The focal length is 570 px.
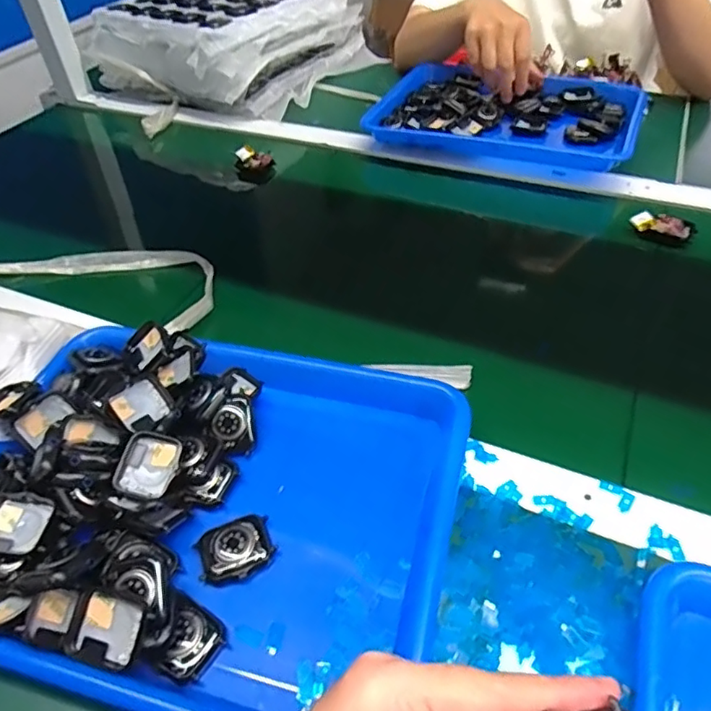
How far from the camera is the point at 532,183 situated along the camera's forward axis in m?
0.704

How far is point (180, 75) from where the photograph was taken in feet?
2.700

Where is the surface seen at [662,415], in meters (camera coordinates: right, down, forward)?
(0.272, 0.053, 0.507)

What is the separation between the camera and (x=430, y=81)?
833 mm

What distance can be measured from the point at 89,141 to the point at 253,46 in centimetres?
31.8

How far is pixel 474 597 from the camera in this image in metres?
0.344

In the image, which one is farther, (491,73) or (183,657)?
(491,73)

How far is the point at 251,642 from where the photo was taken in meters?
0.332

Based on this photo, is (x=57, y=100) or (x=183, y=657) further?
(x=57, y=100)

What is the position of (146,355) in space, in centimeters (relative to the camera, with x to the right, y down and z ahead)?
(-17.0, 0.0, 46.5)

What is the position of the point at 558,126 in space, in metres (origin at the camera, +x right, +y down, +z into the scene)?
(0.262, -0.295, 0.735)

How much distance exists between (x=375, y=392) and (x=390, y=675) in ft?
0.843

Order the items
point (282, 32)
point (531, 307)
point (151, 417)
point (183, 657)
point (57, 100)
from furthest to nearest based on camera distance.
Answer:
point (531, 307) > point (57, 100) > point (282, 32) > point (151, 417) > point (183, 657)

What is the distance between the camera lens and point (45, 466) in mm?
366

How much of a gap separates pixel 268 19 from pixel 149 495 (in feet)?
2.368

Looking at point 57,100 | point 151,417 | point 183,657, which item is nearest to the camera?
point 183,657

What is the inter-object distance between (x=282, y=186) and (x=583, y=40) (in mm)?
1627

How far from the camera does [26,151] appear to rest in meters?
0.869

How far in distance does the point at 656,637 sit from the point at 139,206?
103.5 cm

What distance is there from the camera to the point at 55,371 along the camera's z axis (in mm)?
452

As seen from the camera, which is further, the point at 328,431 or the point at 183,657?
the point at 328,431

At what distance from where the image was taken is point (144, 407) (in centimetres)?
41.6

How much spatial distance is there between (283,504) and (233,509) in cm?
3.4
